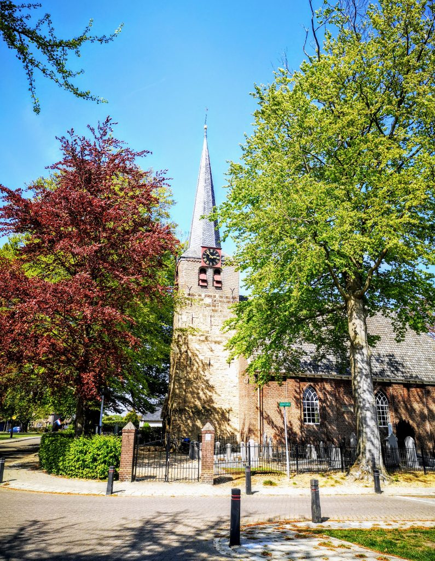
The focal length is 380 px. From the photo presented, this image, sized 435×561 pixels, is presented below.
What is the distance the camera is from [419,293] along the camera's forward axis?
14.9 metres

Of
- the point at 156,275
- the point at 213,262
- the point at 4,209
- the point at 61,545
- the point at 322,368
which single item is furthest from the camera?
the point at 213,262

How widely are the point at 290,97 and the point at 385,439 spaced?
19264 mm

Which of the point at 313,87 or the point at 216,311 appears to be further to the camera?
the point at 216,311

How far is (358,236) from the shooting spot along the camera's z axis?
39.7 feet

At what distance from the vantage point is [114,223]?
45.5ft

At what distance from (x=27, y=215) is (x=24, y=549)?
10291 mm

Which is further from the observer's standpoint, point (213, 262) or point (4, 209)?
point (213, 262)

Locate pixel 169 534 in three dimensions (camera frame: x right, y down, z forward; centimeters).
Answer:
(-88, 466, 691)

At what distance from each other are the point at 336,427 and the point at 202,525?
1675 centimetres

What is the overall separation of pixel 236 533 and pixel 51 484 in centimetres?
841

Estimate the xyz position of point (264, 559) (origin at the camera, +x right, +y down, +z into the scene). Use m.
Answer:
(0.69, 4.11, 5.56)

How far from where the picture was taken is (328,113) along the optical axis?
14.8m

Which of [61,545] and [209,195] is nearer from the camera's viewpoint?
[61,545]

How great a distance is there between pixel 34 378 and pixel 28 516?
23.5 ft

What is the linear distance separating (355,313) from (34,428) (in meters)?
55.6

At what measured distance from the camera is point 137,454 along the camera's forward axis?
13.6 meters

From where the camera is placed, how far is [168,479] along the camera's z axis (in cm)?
1384

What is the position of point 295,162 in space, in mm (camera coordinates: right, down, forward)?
(3103, -4688, 15047)

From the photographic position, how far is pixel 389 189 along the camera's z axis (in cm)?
1309

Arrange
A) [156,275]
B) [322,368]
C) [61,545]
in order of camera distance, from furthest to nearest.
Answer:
[322,368]
[156,275]
[61,545]

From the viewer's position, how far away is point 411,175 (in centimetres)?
1257

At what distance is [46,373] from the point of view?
13180mm
